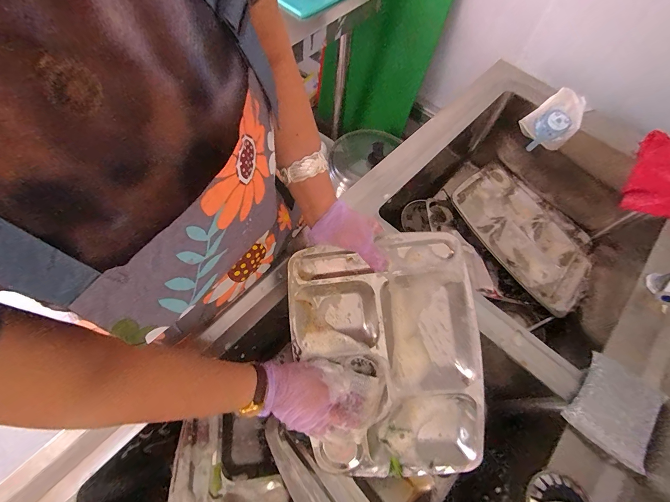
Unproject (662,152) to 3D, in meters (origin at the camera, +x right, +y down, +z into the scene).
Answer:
(0.660, -0.198, 0.636)

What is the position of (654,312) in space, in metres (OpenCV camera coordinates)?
(0.513, 0.099, 0.507)

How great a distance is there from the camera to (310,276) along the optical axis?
44.3cm

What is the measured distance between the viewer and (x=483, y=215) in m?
0.71

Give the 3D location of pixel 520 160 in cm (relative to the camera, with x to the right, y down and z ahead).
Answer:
(51.1, -25.0, 86.9)

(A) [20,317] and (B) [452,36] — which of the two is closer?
(A) [20,317]

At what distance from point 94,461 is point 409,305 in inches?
17.55

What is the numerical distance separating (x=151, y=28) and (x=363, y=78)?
1.11 metres

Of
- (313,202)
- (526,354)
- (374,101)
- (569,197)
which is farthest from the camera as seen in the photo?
(374,101)

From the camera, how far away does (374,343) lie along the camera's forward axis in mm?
441

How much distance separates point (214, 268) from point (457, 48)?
1.11 m

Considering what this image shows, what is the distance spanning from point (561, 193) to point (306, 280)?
786 mm

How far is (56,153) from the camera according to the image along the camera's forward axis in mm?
151

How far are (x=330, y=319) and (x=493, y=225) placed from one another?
1.419ft

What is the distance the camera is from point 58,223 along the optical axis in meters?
0.16

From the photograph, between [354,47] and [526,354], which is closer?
[526,354]

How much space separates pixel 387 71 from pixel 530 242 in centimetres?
76.1

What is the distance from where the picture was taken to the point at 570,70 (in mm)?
899

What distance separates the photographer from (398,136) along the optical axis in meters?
1.18

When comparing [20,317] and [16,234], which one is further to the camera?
[20,317]

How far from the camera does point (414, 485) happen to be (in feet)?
1.61

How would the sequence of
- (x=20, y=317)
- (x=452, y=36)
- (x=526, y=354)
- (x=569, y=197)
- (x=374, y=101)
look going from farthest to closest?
(x=374, y=101), (x=452, y=36), (x=569, y=197), (x=526, y=354), (x=20, y=317)

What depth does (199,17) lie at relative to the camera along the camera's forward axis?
0.17m
